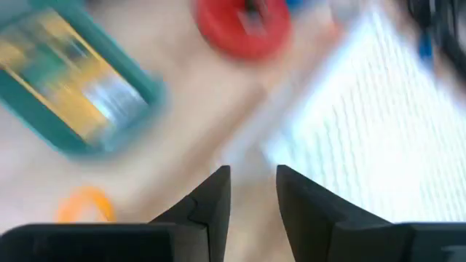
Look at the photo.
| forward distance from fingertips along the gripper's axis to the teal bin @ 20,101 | 8.6 cm. |
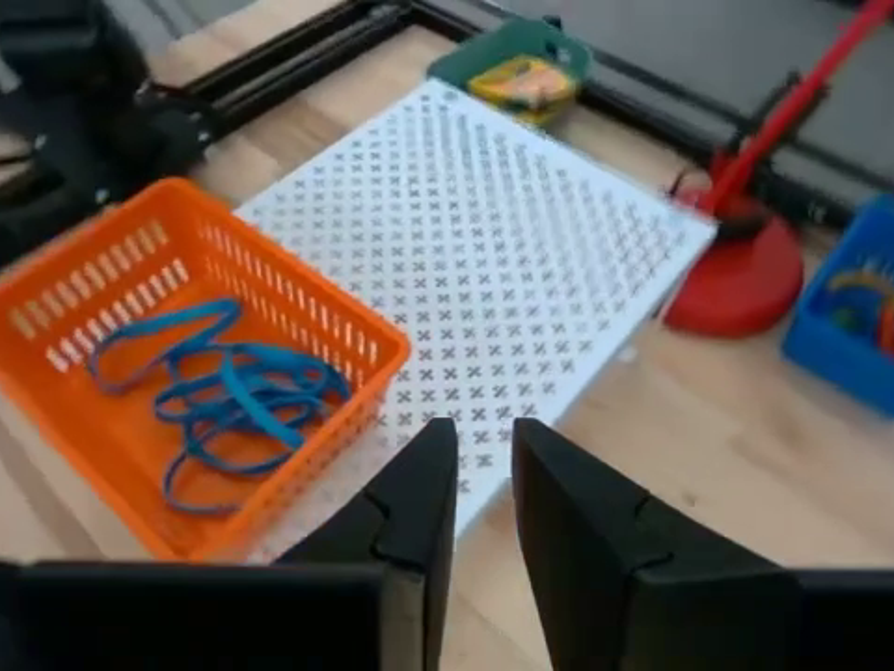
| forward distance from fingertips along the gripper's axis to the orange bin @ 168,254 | 19.7 cm. |
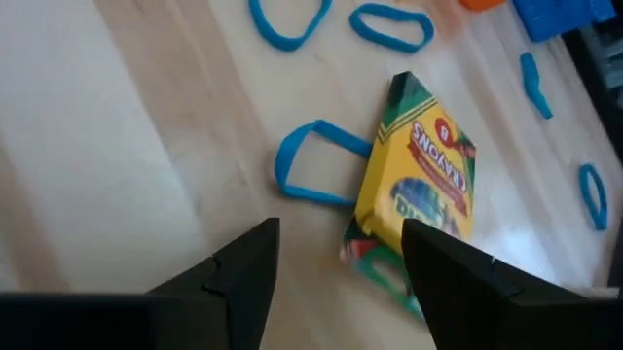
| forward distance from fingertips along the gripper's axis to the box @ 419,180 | 3.5 cm. |
